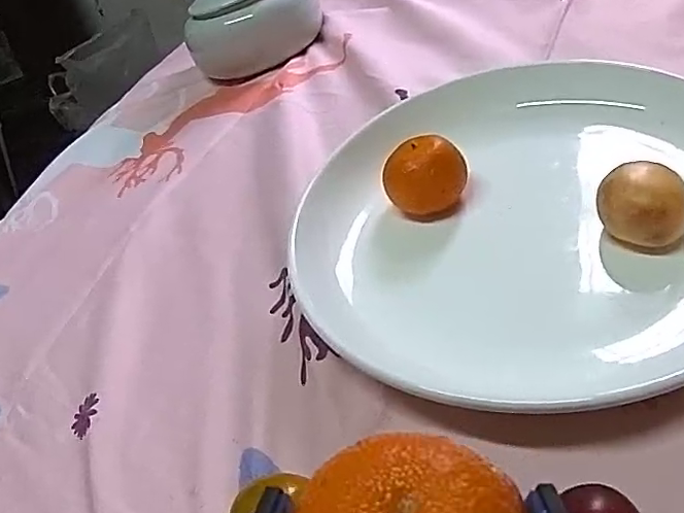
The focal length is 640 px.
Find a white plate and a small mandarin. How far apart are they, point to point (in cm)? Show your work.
White plate: at (474, 340), depth ≈ 27.6 cm
Small mandarin: at (423, 175), depth ≈ 31.6 cm
Offset across the image ≈ 8.7 cm
Depth offset = 31.6 − 27.6 = 4.0 cm
Distance = √(offset across the image² + depth offset²) = √(8.7² + 4.0²) = 9.6 cm
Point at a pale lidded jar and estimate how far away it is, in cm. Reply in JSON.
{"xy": [250, 19], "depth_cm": 51.5}
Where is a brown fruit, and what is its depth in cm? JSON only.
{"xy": [644, 206], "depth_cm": 26.7}
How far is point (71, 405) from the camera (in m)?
0.33
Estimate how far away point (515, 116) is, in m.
0.37
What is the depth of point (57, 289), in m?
0.41
